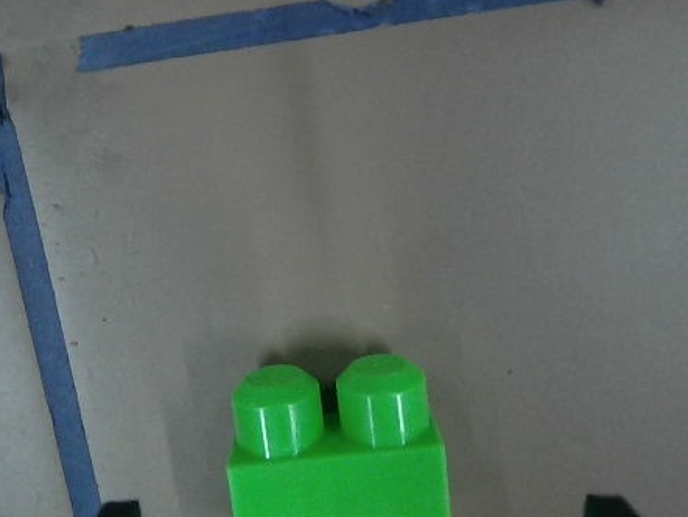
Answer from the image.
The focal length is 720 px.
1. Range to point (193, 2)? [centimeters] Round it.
20 centimeters
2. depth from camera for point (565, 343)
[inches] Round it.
9 inches
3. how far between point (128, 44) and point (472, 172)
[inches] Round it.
4 inches
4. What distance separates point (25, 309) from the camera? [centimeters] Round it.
22 centimeters
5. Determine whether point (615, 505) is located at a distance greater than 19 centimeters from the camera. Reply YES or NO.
NO
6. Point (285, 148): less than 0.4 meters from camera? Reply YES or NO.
YES
